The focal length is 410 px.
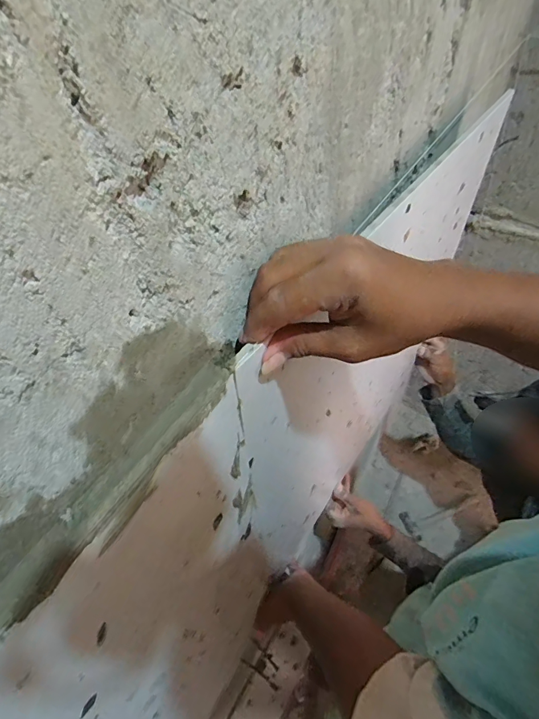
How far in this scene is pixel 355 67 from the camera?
0.267m

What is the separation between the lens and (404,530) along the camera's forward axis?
52.66 inches

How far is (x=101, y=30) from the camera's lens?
123 millimetres

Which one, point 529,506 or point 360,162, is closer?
point 360,162

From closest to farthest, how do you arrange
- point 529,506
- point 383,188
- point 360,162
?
point 360,162
point 383,188
point 529,506

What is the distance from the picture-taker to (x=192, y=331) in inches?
8.84

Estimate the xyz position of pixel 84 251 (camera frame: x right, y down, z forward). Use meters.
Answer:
(-0.067, -0.039, 0.148)

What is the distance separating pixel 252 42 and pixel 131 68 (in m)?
0.073

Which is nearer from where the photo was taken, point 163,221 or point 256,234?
point 163,221

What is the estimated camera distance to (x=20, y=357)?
0.143 metres

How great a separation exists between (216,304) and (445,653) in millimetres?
297

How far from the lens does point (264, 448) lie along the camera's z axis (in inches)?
13.50

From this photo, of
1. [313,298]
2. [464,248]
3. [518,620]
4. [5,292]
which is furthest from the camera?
[464,248]

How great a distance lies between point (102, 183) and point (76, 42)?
0.040m

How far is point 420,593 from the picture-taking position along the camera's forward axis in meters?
0.512

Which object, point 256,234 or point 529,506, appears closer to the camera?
point 256,234

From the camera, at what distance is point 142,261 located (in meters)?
0.177

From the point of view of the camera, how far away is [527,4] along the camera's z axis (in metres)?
0.703

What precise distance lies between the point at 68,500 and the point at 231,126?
0.189m

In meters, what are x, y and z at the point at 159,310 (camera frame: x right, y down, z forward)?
(-0.053, -0.023, 0.197)

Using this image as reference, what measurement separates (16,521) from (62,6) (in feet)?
0.592

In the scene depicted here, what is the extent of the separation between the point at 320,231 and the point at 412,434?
1444 millimetres

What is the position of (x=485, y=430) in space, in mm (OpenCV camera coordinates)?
(547, 180, 1036)
